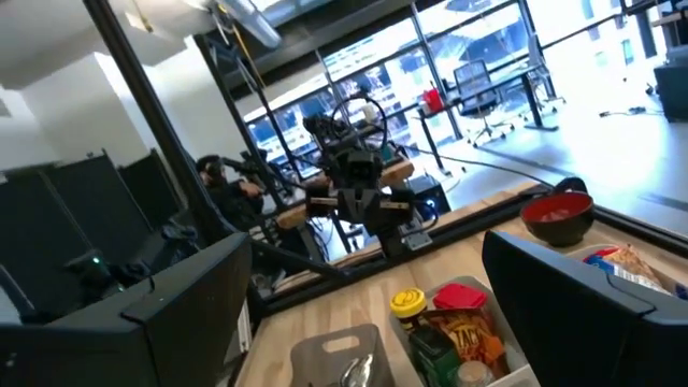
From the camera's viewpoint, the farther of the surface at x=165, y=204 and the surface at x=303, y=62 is the surface at x=303, y=62.
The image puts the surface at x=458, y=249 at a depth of 0.76 m.
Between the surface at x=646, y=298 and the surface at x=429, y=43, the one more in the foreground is the surface at x=646, y=298.
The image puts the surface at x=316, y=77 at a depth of 4.66 m.
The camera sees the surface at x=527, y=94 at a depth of 4.44 m.
